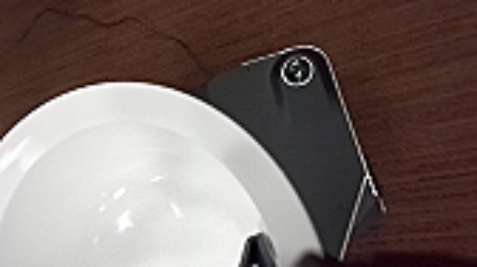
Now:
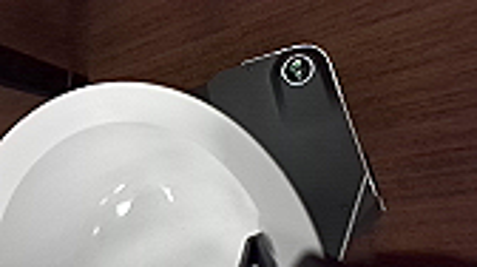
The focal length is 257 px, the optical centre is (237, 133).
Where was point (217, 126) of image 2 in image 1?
moved
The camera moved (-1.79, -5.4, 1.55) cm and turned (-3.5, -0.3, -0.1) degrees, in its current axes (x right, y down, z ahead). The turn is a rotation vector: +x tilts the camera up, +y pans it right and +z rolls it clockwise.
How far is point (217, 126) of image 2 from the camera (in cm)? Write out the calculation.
Same point in image 1: it moved, so can't triangulate
Estimated depth ~ 13.8 cm
